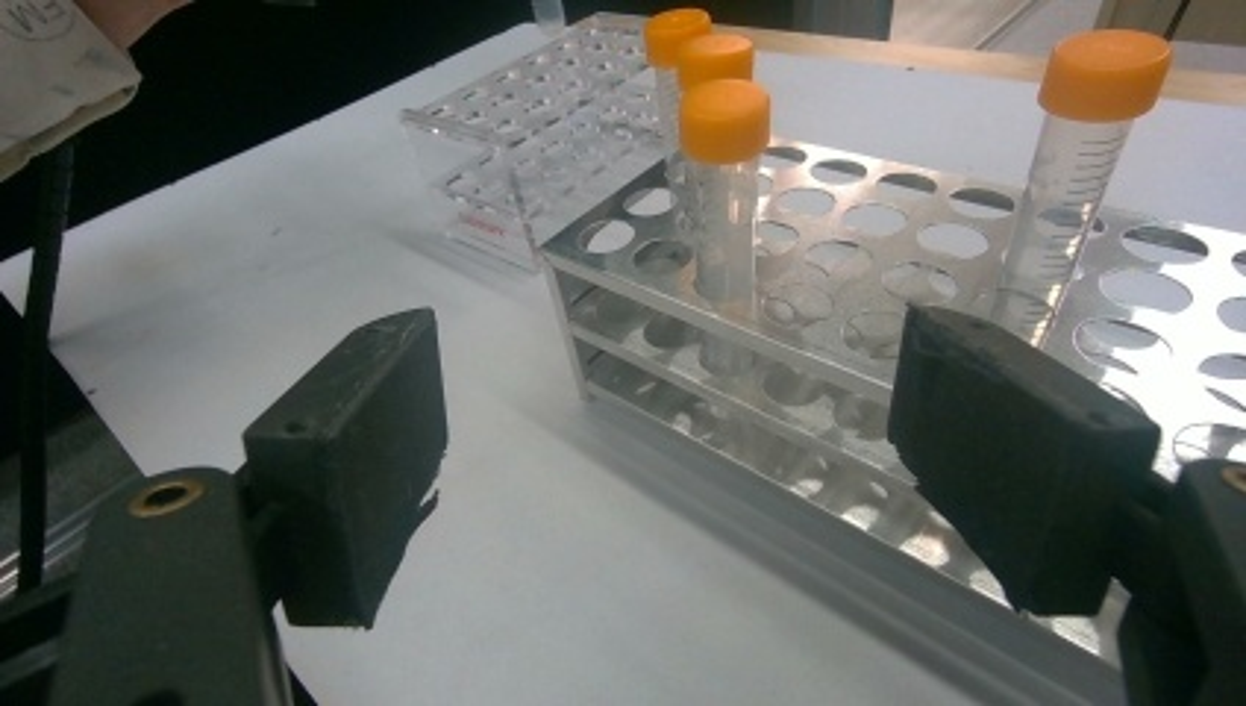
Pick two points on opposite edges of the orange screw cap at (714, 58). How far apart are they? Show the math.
True span ≈ 2.0 cm
Edge pixels: (679, 65), (755, 51)
Span in pixels = √((755 − 679)² + (65 − 51)²) = 77 px
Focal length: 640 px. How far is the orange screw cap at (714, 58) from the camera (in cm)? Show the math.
Distance from the camera = focal length × true span / span in pixels = 640 × 2.0 / 77 = 16.6 cm
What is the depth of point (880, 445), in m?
0.171
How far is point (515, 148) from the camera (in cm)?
28.7
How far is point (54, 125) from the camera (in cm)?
26.8
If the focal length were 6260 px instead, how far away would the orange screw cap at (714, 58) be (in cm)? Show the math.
Distance from the camera = focal length × true span / span in pixels = 6260 × 2.0 / 77 = 162.6 cm
